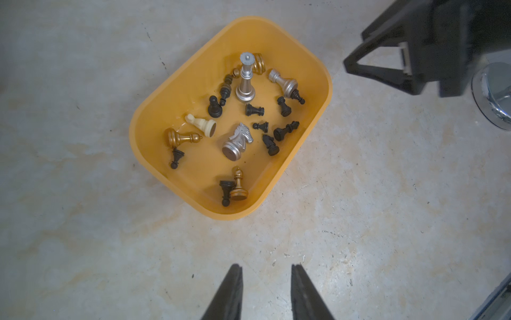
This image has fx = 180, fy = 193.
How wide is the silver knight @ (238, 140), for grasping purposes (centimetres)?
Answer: 3cm
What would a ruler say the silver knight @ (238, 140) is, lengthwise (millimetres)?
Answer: 52mm
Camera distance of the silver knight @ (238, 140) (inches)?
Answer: 10in
